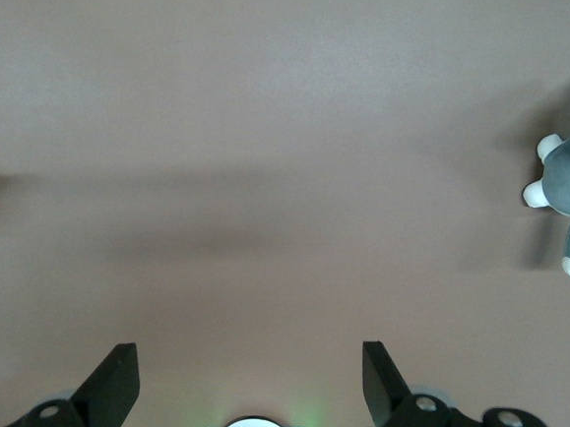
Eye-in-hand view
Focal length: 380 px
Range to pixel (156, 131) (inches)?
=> 22.4 in
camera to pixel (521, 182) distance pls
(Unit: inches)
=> 23.3 in
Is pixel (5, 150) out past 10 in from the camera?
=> yes
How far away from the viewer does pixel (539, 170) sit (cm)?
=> 58.6 cm
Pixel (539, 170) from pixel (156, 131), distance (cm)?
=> 58.8 cm
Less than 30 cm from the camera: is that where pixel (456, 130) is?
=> no
